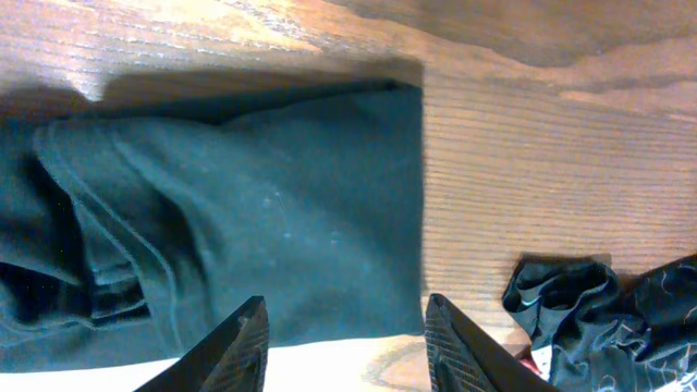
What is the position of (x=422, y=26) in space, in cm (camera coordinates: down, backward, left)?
(-8.4, -17.7, -3.9)

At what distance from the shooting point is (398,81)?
0.607 ft

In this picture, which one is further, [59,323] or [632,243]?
[632,243]

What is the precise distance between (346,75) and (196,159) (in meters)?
0.09

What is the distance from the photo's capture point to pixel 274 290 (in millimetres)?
214

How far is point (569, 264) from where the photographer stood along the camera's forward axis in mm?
244

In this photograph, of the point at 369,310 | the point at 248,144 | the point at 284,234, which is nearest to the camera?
the point at 248,144

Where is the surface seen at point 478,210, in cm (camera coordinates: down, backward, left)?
(1.0, -22.0, -8.3)

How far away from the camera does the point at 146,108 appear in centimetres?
17.3

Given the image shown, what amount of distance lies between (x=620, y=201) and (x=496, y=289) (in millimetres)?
100

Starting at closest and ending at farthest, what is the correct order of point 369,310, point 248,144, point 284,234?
point 248,144 < point 284,234 < point 369,310

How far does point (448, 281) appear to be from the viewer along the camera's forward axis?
237mm

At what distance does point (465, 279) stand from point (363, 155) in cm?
11.7

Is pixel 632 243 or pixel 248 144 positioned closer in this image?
pixel 248 144

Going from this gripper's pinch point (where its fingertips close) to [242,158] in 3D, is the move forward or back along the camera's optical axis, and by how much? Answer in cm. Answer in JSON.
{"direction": "forward", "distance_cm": 8.2}

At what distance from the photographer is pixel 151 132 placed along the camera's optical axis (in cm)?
16.6

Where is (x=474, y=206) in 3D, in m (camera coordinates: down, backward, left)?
(0.007, -0.219, -0.080)

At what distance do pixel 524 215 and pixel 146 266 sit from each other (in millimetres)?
228

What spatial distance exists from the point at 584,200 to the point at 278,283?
0.20m

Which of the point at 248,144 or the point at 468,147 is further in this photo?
the point at 468,147

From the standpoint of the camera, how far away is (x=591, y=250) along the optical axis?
0.24 meters

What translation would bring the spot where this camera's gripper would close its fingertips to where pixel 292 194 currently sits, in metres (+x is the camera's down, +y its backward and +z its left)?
(-0.035, -0.093, 0.028)

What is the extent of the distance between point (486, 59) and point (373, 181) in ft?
0.29

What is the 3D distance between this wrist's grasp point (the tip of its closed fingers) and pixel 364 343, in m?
0.17

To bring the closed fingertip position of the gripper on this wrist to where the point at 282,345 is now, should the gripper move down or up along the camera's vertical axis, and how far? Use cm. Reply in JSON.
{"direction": "down", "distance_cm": 6.5}

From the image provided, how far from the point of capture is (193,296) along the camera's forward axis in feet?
0.67

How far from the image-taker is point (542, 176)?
21.8 cm
